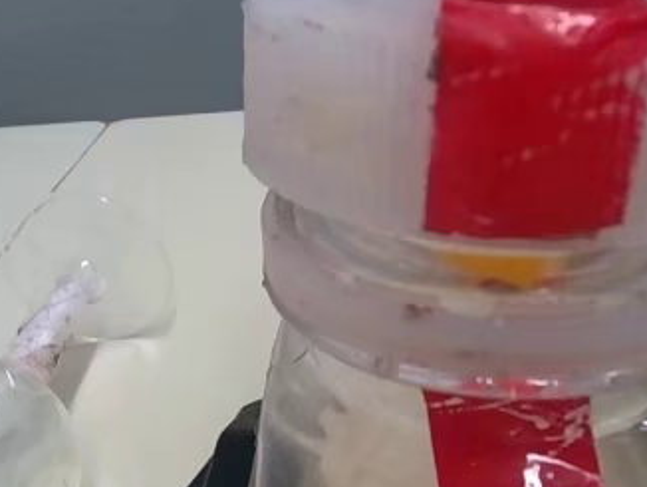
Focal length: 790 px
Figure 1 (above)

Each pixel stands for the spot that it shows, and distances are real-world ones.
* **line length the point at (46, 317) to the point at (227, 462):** 26.8 centimeters
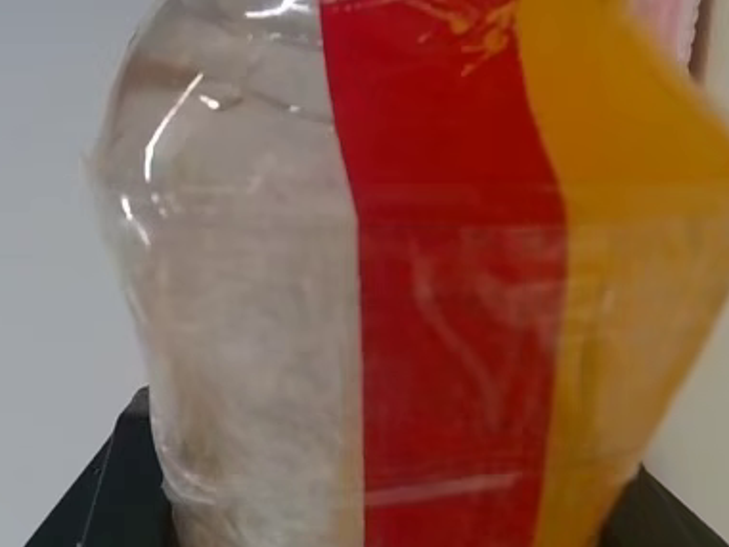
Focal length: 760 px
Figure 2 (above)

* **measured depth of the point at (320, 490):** 6.2 centimeters
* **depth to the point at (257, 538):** 6.3 centimeters
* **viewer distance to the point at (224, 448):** 6.3 centimeters
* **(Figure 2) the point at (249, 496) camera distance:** 6.3 centimeters
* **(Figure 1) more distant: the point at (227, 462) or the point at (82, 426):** the point at (82, 426)
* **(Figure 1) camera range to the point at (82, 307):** 36.2 centimeters
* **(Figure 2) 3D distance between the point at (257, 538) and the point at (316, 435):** 1.1 centimeters
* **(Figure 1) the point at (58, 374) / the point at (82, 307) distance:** 4.7 centimeters
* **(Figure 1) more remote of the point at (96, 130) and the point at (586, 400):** the point at (96, 130)
